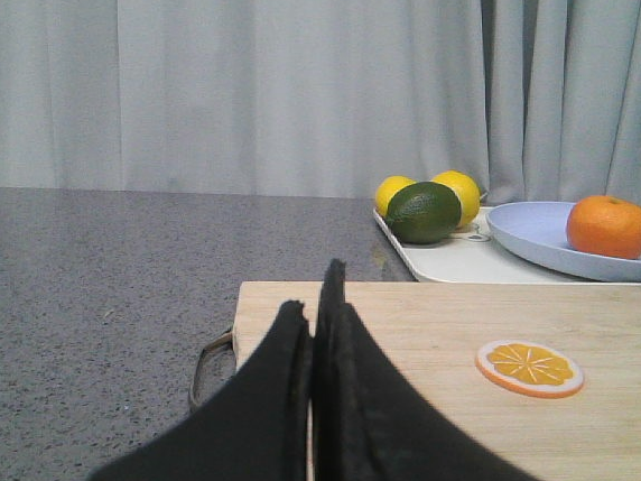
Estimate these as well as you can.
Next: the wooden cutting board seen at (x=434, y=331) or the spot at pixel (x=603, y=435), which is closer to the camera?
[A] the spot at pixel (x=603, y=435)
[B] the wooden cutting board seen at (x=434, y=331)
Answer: A
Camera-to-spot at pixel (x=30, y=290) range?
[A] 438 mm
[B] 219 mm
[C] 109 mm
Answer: A
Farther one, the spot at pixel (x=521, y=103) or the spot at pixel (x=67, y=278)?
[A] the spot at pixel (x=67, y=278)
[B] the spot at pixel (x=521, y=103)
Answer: B
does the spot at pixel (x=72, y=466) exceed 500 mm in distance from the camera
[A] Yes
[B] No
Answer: B
